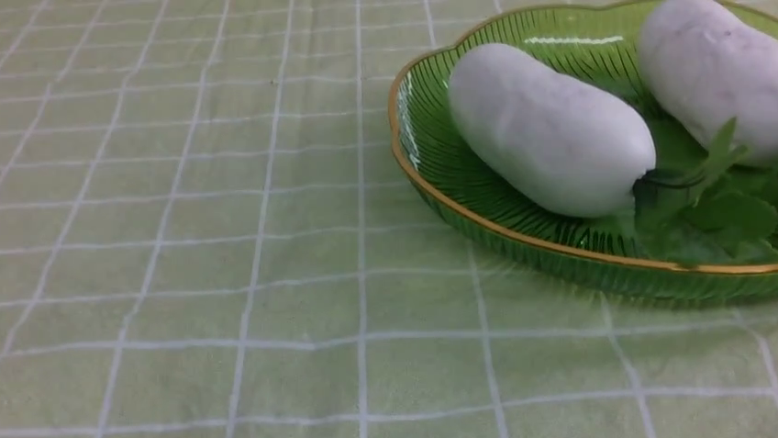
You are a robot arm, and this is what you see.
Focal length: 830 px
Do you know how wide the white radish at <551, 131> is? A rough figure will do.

About 5 centimeters across.

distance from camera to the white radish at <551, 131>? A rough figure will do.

34 centimeters, roughly.

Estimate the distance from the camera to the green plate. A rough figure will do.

Depth: 45 centimeters.

